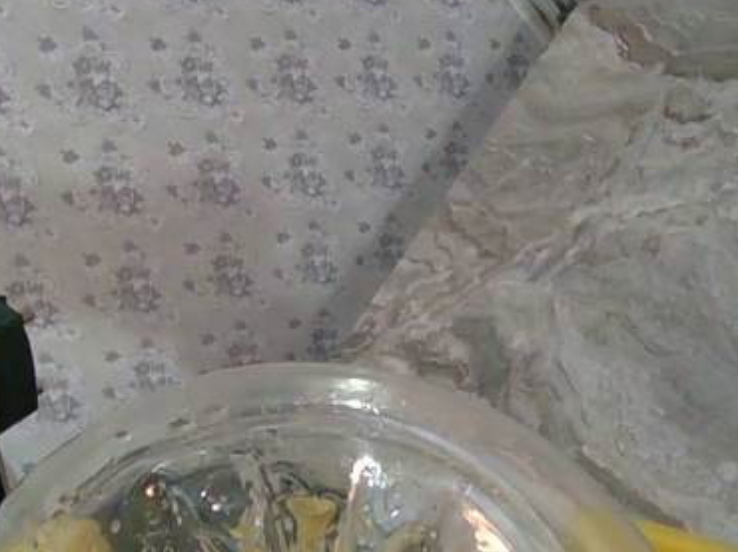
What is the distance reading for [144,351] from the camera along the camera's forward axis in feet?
2.219

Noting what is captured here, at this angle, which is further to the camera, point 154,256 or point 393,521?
point 154,256

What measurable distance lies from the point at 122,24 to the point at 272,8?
0.131m

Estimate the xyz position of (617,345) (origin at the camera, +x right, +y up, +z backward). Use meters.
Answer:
(0.154, -0.043, -0.495)

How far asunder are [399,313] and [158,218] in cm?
22.1

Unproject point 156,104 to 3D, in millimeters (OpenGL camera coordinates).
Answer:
(-176, 142, -634)

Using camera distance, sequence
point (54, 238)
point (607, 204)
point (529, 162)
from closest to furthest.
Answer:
point (607, 204) → point (54, 238) → point (529, 162)

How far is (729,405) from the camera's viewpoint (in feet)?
1.393

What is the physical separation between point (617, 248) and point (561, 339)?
0.246 ft

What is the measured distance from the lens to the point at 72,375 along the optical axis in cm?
64.8

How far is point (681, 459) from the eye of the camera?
1.395 ft

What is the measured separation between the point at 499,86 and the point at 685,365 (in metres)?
0.434

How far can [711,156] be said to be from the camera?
0.530 meters

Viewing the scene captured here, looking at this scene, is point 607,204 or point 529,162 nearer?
point 607,204

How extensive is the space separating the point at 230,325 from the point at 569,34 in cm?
41.4

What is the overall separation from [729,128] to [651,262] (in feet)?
0.360

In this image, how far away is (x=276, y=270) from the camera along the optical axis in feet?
2.376

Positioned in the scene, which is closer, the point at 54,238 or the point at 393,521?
the point at 393,521

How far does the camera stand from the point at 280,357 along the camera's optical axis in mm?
747

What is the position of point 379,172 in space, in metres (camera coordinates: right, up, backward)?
(0.010, 0.101, -0.758)

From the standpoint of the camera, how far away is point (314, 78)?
70.1 centimetres

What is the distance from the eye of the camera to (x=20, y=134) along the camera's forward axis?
1.920 feet

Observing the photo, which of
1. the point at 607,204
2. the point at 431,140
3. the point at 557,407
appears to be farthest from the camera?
the point at 431,140
